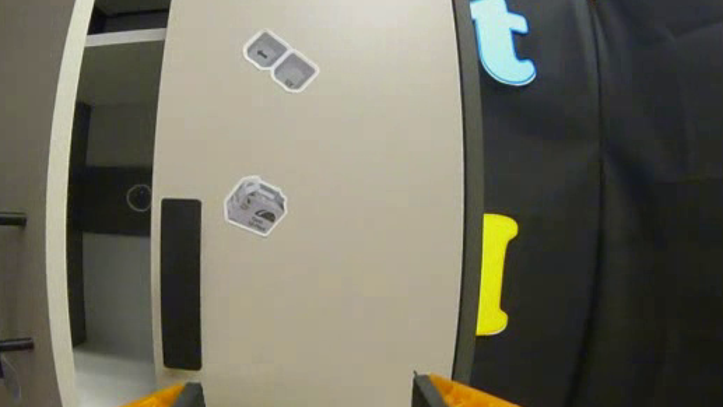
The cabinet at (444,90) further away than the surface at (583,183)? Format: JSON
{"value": false}
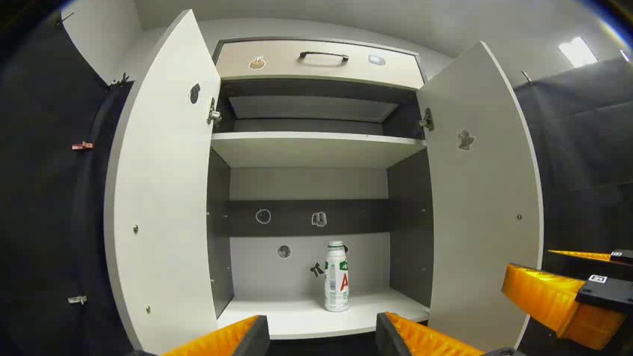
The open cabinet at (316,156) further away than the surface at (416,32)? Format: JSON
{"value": false}
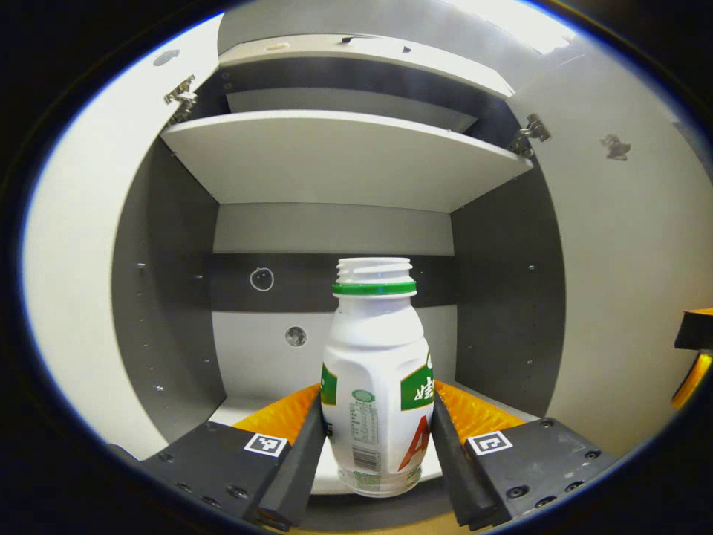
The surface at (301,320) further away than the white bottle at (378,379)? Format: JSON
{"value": true}
